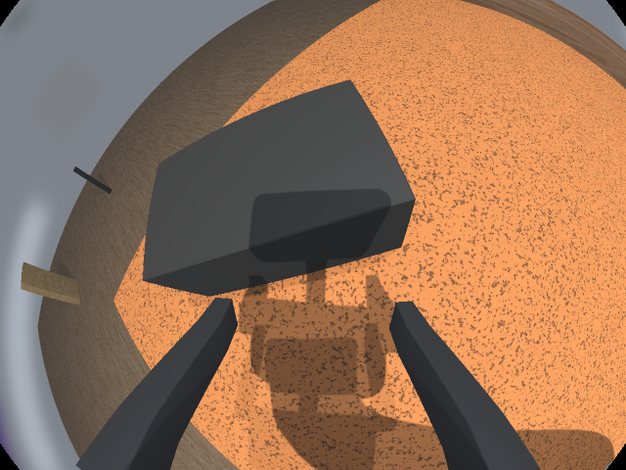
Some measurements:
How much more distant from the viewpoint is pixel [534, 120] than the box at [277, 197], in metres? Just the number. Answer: 0.050
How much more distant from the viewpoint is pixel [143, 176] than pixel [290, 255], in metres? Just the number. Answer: 1.708
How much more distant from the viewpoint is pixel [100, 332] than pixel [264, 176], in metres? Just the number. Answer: 1.248
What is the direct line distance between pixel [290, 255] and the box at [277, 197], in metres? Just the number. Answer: 0.036
